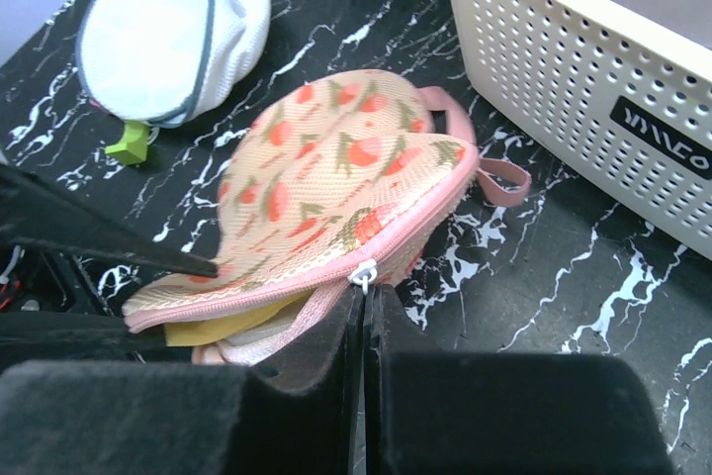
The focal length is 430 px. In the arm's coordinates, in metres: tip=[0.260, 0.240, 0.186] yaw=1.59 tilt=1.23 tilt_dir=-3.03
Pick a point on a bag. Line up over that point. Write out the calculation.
Bag: at (166, 51)
Where the gripper would land: (439, 342)
Offset right in the image ≈ -0.232 m
Offset up in the image ≈ 0.268 m
Image right, in the arm's axes = (cos(yaw), sin(yaw)) = (cos(1.59), sin(1.59)) = (-0.019, 1.000)
Image up, in the arm's axes = (-sin(yaw), cos(yaw)) = (-1.000, -0.019)
Move = offset right × image right + offset up × image up = -0.232 × (-0.019, 1.000) + 0.268 × (-1.000, -0.019) = (-0.264, -0.237) m
Target = tip + move = (0.260, 0.240) + (-0.264, -0.237) = (-0.004, 0.003) m
Length of the move = √((-0.264)² + (-0.237)²) = 0.355 m
Lined up to begin with (within 0.02 m)? 0.355 ≥ 0.02, so no
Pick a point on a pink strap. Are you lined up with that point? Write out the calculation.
Pink strap: at (501, 197)
Where the gripper would land: (439, 342)
Offset right in the image ≈ 0.053 m
Offset up in the image ≈ 0.097 m
Image right, in the arm's axes = (cos(yaw), sin(yaw)) = (cos(1.59), sin(1.59)) = (-0.019, 1.000)
Image up, in the arm's axes = (-sin(yaw), cos(yaw)) = (-1.000, -0.019)
Move = offset right × image right + offset up × image up = 0.053 × (-0.019, 1.000) + 0.097 × (-1.000, -0.019) = (-0.098, 0.051) m
Target = tip + move = (0.260, 0.240) + (-0.098, 0.051) = (0.162, 0.291) m
Length of the move = √((-0.098)² + 0.051²) = 0.110 m
Lined up (within 0.02 m)? 0.110 ≥ 0.02, so no
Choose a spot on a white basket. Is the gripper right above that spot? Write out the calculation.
White basket: at (673, 126)
Where the gripper would land: (439, 342)
Offset right in the image ≈ 0.130 m
Offset up in the image ≈ 0.079 m
Image right, in the arm's axes = (cos(yaw), sin(yaw)) = (cos(1.59), sin(1.59)) = (-0.019, 1.000)
Image up, in the arm's axes = (-sin(yaw), cos(yaw)) = (-1.000, -0.019)
Move = offset right × image right + offset up × image up = 0.130 × (-0.019, 1.000) + 0.079 × (-1.000, -0.019) = (-0.081, 0.128) m
Target = tip + move = (0.260, 0.240) + (-0.081, 0.128) = (0.179, 0.368) m
Length of the move = √((-0.081)² + 0.128²) = 0.151 m
Lined up (within 0.02 m)? 0.151 ≥ 0.02, so no
